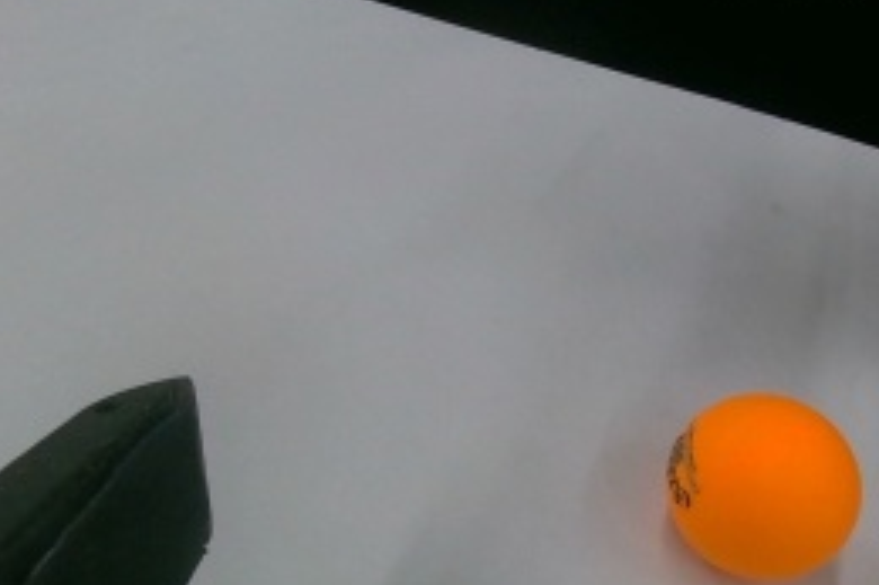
To grasp the ball located at (769, 481), the gripper must open about 1.5 in.
